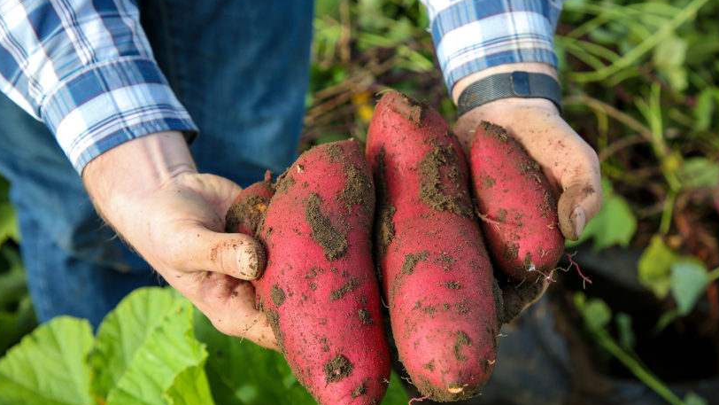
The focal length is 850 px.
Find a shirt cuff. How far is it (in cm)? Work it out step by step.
Pixel: (112, 108)
Endpoints: (43, 121), (174, 96)
Span in the image = √((174 − 43)² + (121 − 96)²) = 133 px
Physical span ≈ 8.1 cm
Depth = focal length × physical span / span in the image = 850 × 8.1 / 133 = 51.8 cm
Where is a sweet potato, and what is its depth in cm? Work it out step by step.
Pixel: (430, 252)
Endpoints: (401, 94), (458, 399)
Span in the image = √((458 − 401)² + (399 − 94)²) = 310 px
Physical span ≈ 18.4 cm
Depth = focal length × physical span / span in the image = 850 × 18.4 / 310 = 50.5 cm
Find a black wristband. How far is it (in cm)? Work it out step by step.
Pixel: (510, 89)
Endpoints: (460, 95), (560, 84)
Span in the image = √((560 − 460)² + (95 − 84)²) = 101 px
Physical span ≈ 6.7 cm
Depth = focal length × physical span / span in the image = 850 × 6.7 / 101 = 56.4 cm
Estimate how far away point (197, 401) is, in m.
0.581
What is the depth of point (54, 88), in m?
0.514
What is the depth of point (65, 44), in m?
0.511
